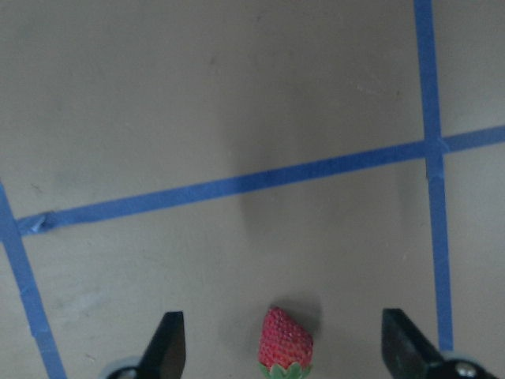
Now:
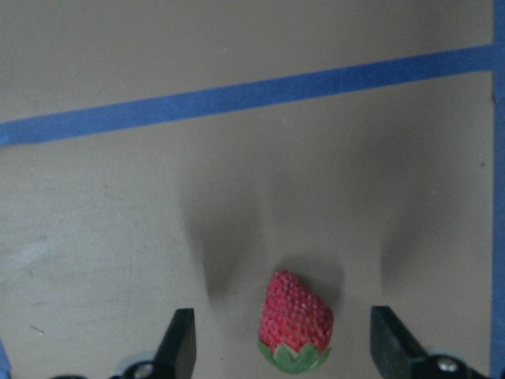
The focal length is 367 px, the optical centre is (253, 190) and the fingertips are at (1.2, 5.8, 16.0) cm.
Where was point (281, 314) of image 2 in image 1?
[274, 341]
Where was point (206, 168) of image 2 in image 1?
[216, 235]
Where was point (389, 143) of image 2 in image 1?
[350, 212]
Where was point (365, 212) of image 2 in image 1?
[336, 261]
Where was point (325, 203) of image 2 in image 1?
[305, 256]
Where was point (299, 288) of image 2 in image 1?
[287, 321]
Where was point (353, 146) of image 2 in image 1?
[324, 215]
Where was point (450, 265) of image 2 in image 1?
[403, 298]
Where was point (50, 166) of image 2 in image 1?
[102, 237]
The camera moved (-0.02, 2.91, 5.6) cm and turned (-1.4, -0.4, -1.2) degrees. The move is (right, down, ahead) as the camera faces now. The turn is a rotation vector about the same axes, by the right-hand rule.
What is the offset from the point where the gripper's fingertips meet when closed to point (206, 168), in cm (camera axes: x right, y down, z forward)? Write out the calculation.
In image 1: (216, 235)
Lens distortion: small
Corrected for the turn = (216, 235) rotated by (1.4, 0.4, 1.2) degrees = (218, 225)
Shift in y = 225 − 168 = 57 px
Pixels from centre = 225 − 190 = 35 px
Depth = (focal length × move down − pixels from centre × move ahead) ÷ shift = (367 × 2.91 − 35 × 5.6) ÷ 57 = (1067.97 − 196) ÷ 57 = 871.97 ÷ 57 = 15.3 cm
Right of the camera = (x − centre x) × depth ÷ focal length = (206 − 253) × 15.3 ÷ 367 = -2.0 cm
Down from the camera = (y − centre y) × depth ÷ focal length = (168 − 190) × 15.3 ÷ 367 = -0.9 cm
Offset = (right, down, depth) − fingertips = (-2.0, -0.9, 15.3) − (1.2, 5.8, 16.0) = (-3.2, -6.7, -0.7) cm
If I closed now, would that point be between the fingertips? no
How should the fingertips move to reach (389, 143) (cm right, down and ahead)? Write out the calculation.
In image 1: (350, 212)
Lens distortion: small
Corrected for the turn = (350, 212) rotated by (1.4, 0.4, 1.2) degrees = (352, 205)
Shift in y = 205 − 143 = 62 px
Pixels from centre = 205 − 190 = 15 px
Depth = (focal length × move down − pixels from centre × move ahead) ÷ shift = (367 × 2.91 − 15 × 5.6) ÷ 62 = (1067.97 − 84) ÷ 62 = 983.97 ÷ 62 = 15.9 cm
Right of the camera = (x − centre x) × depth ÷ focal length = (389 − 253) × 15.9 ÷ 367 = 5.9 cm
Down from the camera = (y − centre y) × depth ÷ focal length = (143 − 190) × 15.9 ÷ 367 = -2.0 cm
Offset = (right, down, depth) − fingertips = (5.9, -2.0, 15.9) − (1.2, 5.8, 16.0) = (4.7, -7.8, -0.1) cm
If I closed now, would that point be between the fingertips? no
